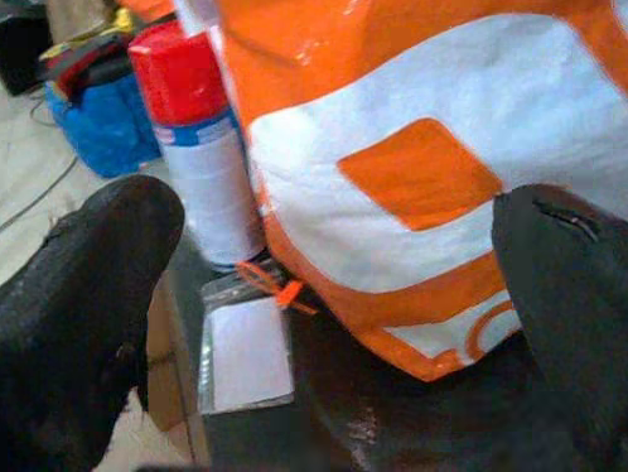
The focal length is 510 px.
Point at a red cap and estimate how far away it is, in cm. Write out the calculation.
Location: (177, 68)
Edge pixels: (161, 24), (194, 122)
Size in the image = sqrt((194 - 161)^2 + (122 - 24)^2) = 103 px
True size: about 6.8 cm
Distance = focal length * true size / size in the image = 510 * 6.8 / 103 = 33.7 cm
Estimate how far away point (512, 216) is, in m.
0.094
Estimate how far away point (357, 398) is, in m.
0.333
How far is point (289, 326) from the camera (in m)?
0.377
